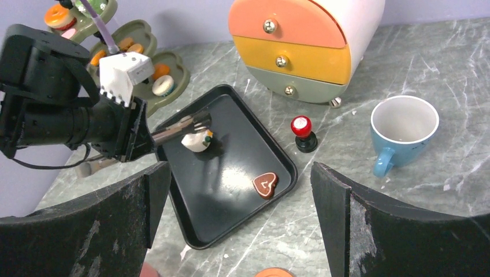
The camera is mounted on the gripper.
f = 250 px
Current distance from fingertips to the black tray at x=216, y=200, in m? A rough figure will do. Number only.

0.37

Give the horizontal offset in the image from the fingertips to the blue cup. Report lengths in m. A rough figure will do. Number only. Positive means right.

0.24

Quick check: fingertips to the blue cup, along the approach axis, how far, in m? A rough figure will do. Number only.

0.19

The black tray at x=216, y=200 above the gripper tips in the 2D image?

no

